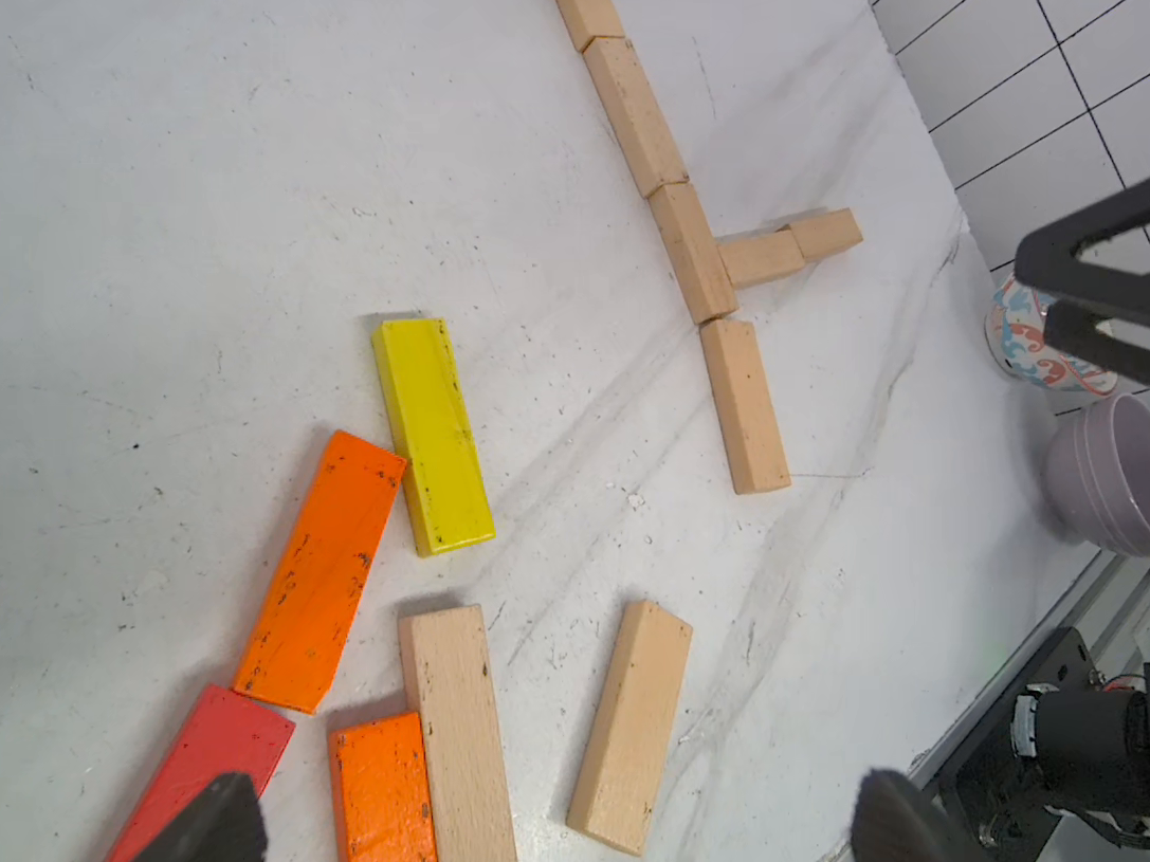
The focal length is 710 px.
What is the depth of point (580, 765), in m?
0.289
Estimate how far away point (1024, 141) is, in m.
0.644
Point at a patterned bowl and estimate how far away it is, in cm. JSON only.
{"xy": [1004, 332], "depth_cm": 55.4}
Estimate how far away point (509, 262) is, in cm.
34.4
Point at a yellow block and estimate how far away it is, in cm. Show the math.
Pixel: (412, 346)
Edge pixels: (403, 320), (458, 547)
Apparent span = √((458 − 403)² + (547 − 320)²) = 234 px
Physical span ≈ 8.8 cm
Depth = focal length × physical span / apparent span = 710 × 8.8 / 234 = 26.7 cm
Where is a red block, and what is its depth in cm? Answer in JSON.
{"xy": [235, 733], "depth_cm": 21.8}
